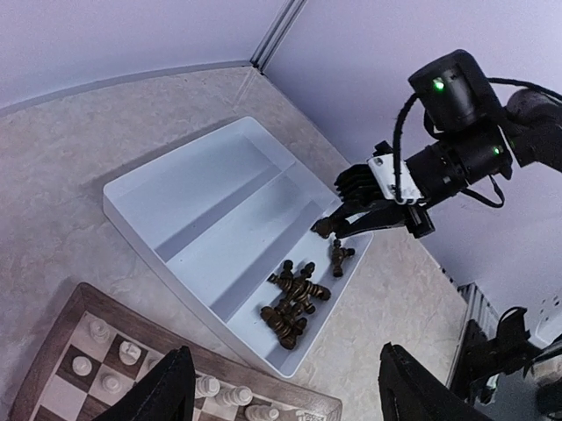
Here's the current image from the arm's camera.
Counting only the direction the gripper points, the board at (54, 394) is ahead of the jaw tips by 2.3 centimetres.
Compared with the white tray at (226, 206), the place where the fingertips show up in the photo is lower.
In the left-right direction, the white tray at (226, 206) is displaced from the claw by 7.0 centimetres to the left.
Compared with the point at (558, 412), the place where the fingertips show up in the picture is higher.
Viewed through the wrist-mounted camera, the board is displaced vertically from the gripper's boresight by 11.3 centimetres down.
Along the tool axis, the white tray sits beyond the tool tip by 29.1 centimetres.
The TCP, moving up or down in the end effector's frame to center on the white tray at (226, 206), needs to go 8.0 centimetres down.
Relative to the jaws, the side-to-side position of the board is 17.8 centimetres to the left.
